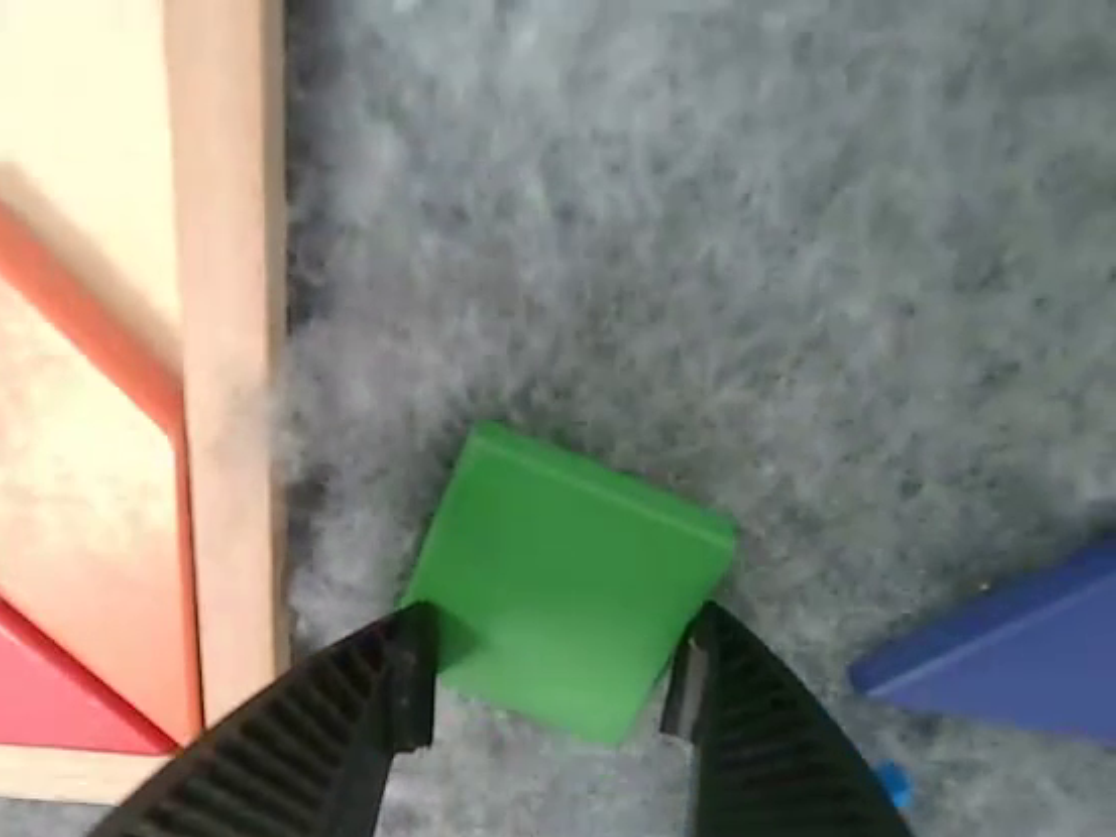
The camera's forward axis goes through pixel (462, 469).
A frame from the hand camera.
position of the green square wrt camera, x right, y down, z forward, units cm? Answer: (1.3, 1.3, 11.7)
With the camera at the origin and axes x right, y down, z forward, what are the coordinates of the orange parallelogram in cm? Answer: (-4.9, -0.1, 11.1)
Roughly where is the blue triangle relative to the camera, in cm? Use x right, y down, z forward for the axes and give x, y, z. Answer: (6.8, 2.2, 11.6)
